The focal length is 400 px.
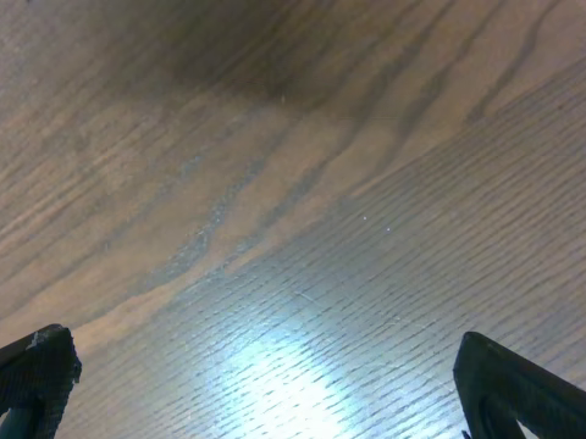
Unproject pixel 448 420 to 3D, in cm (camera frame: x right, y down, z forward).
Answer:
(8.3, 10.7, 21.8)

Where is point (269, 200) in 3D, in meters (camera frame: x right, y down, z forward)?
(-0.013, -0.010, 0.204)

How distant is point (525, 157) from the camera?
0.659 feet

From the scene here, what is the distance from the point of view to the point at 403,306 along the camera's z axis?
0.211 metres

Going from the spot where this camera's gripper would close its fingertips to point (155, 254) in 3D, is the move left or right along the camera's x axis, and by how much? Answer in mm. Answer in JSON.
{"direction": "left", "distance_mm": 66}

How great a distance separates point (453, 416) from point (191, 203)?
0.180 m

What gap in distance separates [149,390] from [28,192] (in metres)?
0.129

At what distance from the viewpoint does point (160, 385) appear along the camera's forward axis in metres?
0.217

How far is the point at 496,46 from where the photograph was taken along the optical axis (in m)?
0.194

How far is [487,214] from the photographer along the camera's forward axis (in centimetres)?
20.4

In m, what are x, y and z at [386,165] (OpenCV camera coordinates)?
(0.046, -0.027, 0.201)

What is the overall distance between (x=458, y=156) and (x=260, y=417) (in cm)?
17.3

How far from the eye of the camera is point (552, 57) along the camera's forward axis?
0.639ft

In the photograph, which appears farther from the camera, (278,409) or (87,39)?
(278,409)

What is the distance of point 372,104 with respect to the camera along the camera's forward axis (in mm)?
198

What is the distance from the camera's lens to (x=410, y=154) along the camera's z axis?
201 millimetres

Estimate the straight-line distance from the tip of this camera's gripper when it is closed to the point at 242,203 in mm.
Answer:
119

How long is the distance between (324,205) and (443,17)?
10.5 cm

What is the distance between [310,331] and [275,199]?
0.238 ft

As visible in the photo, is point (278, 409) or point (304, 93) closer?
point (304, 93)

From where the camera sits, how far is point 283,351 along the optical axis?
8.42 inches

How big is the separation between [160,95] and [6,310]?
0.151 metres

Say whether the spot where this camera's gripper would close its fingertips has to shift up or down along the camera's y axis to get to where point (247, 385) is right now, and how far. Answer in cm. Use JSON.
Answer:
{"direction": "down", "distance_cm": 5.7}

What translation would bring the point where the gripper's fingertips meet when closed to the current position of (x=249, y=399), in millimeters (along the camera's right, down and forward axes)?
(-16, 65, 123)
